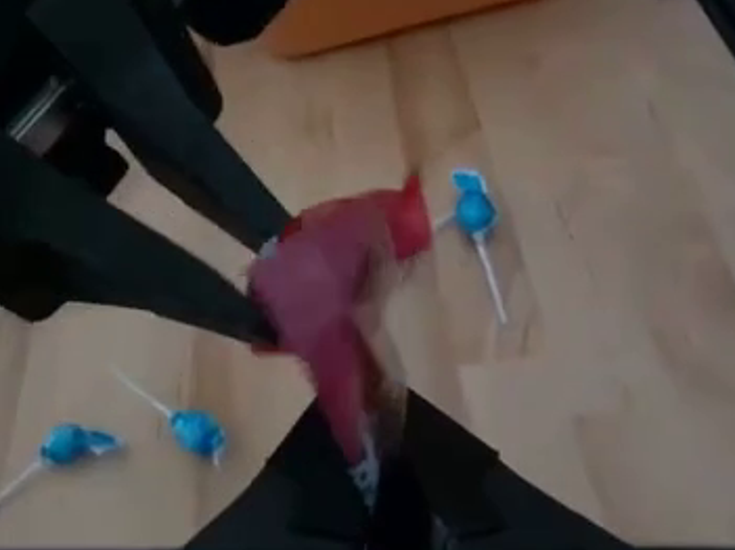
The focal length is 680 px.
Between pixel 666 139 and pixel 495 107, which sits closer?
pixel 666 139

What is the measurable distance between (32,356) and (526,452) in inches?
11.26

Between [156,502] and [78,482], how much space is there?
0.048 meters

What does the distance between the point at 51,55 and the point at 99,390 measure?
275 mm

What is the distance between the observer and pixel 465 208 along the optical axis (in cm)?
37.9

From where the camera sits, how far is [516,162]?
1.348ft

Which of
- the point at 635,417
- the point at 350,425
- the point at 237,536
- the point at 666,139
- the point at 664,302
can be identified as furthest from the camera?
the point at 666,139

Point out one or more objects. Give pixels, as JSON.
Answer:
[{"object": "flat red packet", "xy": [336, 295]}]

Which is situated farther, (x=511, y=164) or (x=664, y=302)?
(x=511, y=164)

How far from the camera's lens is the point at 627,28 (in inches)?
17.97

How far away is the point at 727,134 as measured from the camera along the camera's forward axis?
15.66 inches

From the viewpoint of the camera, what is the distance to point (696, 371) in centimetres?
32.7

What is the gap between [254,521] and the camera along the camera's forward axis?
61 mm

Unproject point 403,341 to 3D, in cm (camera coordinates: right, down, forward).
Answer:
(1.7, 3.5, 35.7)

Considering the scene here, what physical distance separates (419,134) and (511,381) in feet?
0.574

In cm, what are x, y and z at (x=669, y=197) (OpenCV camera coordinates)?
(15.8, -4.1, 38.1)

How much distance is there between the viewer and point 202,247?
16.34 inches

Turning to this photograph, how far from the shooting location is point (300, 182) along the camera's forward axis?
431 mm
